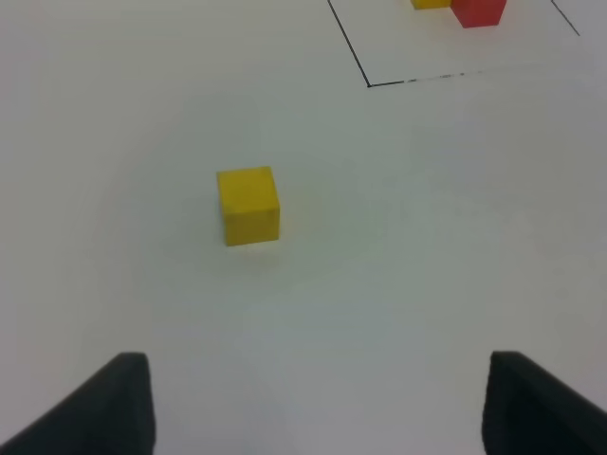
After a horizontal flip of the picture, would the red cube @ (475, 13) sit further to the right or left than the yellow cube @ (248, 190)?
Left
Swinging the camera to the right, is the red cube @ (475, 13) lost from view later or earlier than the middle of the current shot?
Later
In a re-render with exponential distance fog, which would show stronger contrast, the yellow cube @ (248, 190) or the red cube @ (475, 13)?
The yellow cube
